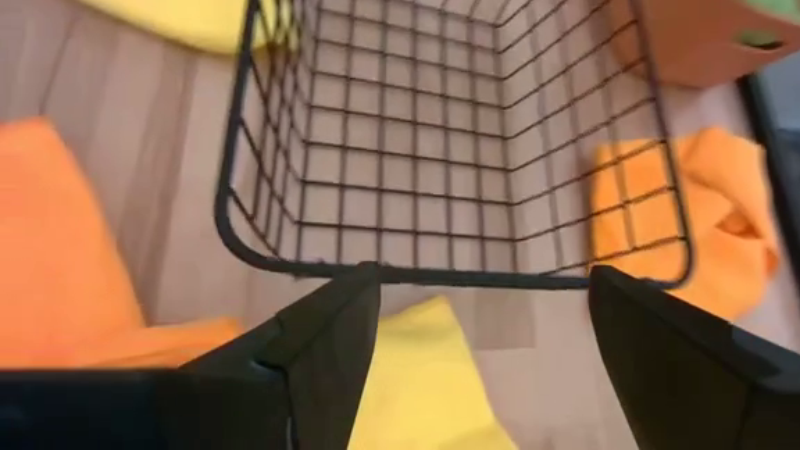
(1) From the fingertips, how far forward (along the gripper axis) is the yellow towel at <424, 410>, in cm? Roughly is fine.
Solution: Depth-wise, along the approach, the yellow towel at <424, 410> lies in front of the fingers by 10 cm.
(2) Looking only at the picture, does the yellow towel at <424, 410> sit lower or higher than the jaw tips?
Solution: In the picture, the yellow towel at <424, 410> appears lower than the jaw tips.
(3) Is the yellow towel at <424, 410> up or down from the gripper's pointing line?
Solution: For pointing at the yellow towel at <424, 410>, the required vertical shift in the gripper's own frame is down.
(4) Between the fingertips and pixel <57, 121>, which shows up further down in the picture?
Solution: The fingertips are further down in the picture.
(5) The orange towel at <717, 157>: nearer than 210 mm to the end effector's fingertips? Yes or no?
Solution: no
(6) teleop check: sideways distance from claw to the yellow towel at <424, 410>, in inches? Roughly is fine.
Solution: For the fingers to line up with the yellow towel at <424, 410>, the hand should shift 1 in to the left.
